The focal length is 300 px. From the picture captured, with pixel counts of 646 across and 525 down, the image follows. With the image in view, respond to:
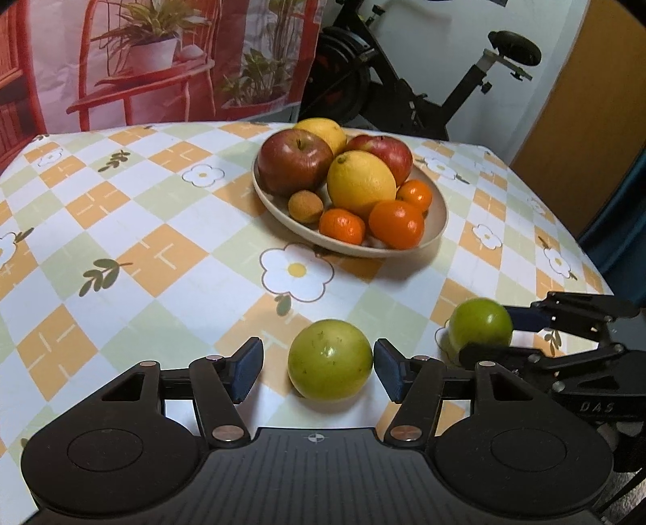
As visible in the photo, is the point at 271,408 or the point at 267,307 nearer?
the point at 271,408

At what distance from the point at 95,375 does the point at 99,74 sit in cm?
69.8

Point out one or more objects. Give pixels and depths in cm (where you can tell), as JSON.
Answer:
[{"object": "yellow-brown door", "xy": [586, 121]}, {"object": "black exercise bike", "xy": [404, 93], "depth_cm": 93.1}]

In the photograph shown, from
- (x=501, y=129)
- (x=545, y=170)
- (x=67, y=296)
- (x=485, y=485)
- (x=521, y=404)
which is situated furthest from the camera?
(x=501, y=129)

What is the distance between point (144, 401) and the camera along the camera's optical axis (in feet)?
0.21

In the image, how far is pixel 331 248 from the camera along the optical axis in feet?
0.74

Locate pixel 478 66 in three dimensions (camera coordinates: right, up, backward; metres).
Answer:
(0.585, 0.746, -0.785)

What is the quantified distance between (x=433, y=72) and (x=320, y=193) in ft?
4.29

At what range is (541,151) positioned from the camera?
625 mm

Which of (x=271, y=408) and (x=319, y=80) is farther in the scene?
(x=319, y=80)

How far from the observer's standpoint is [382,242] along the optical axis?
220mm

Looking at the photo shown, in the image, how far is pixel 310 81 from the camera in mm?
1177

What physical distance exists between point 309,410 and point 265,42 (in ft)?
3.54

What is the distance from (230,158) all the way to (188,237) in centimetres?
12.8

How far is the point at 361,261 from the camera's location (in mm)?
247

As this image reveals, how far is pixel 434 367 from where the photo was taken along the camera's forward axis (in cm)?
9.9

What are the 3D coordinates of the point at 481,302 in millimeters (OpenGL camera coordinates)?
(110, -19, -179)

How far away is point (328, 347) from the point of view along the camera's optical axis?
145 millimetres
